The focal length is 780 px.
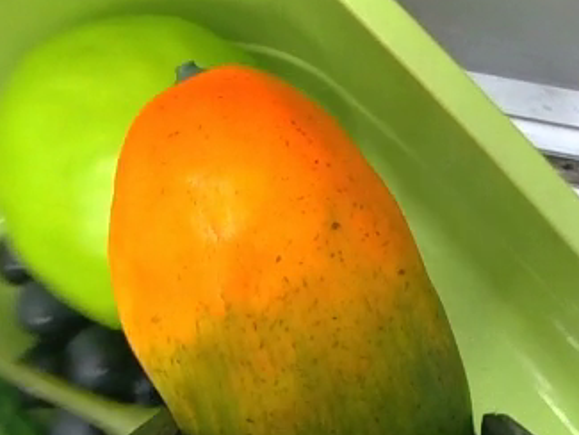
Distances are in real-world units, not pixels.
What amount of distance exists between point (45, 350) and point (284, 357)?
123mm

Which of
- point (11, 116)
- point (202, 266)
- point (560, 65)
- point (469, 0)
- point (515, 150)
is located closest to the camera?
point (202, 266)

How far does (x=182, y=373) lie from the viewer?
116mm

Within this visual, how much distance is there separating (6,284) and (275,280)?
6.33 inches

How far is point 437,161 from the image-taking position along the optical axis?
195mm

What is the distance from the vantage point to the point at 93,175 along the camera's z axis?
0.177 meters

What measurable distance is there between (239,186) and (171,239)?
0.012 metres

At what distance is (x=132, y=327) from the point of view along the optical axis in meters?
0.121

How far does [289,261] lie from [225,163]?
1.7 cm

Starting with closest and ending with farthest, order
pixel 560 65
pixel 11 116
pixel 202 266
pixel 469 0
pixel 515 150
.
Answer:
pixel 202 266, pixel 515 150, pixel 11 116, pixel 469 0, pixel 560 65

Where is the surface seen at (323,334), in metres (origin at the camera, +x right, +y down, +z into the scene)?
(0.005, 0.017, 0.109)

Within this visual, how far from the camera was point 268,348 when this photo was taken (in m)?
0.109

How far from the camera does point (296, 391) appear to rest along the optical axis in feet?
0.362

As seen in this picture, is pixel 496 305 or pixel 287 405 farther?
pixel 496 305

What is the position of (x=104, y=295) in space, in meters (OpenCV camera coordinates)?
(-0.043, 0.018, 0.185)

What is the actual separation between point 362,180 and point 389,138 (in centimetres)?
10.1

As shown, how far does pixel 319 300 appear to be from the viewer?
0.109m

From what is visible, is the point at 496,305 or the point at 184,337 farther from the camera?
the point at 496,305

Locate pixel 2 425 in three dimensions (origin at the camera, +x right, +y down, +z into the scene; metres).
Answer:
(-0.075, 0.055, 0.209)

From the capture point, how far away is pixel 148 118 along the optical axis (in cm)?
12.2

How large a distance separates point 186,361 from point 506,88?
193mm

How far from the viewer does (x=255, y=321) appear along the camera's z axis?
10.9 cm

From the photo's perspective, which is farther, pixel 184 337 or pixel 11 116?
pixel 11 116
